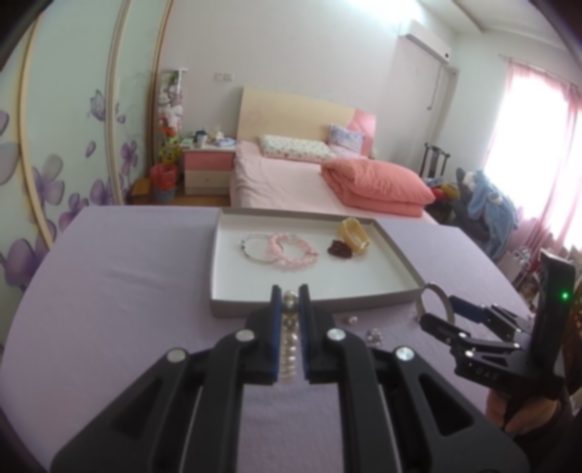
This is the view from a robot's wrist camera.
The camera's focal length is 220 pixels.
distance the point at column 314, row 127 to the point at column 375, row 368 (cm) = 234
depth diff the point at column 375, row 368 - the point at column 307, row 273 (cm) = -28
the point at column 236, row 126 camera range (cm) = 195
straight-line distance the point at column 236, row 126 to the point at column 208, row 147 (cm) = 42
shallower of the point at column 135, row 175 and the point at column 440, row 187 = point at column 135, row 175
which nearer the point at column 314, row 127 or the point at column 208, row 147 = point at column 208, row 147
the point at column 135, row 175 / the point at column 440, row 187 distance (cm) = 298
